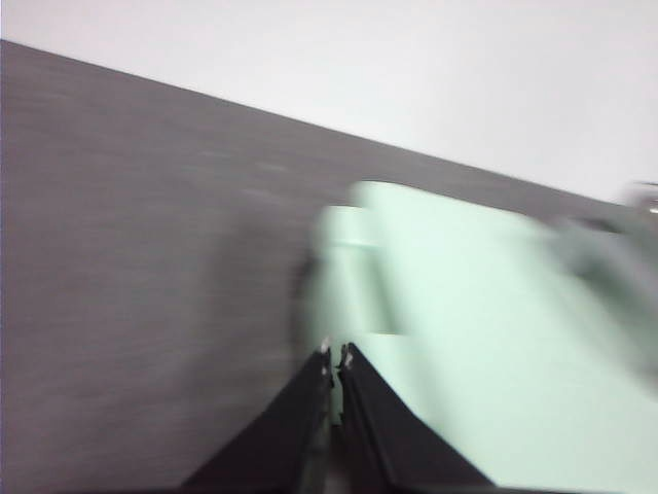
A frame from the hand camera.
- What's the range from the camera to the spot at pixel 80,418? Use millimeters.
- The depth is 223 mm.
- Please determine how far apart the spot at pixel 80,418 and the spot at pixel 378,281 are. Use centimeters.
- I'd say 16.2 cm.
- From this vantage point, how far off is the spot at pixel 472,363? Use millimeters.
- Close to 209 mm.
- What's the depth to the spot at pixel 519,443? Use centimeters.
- 18.1 cm.
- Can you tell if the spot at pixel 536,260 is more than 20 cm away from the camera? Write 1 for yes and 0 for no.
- 1
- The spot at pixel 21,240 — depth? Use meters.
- 0.307 m from the camera.
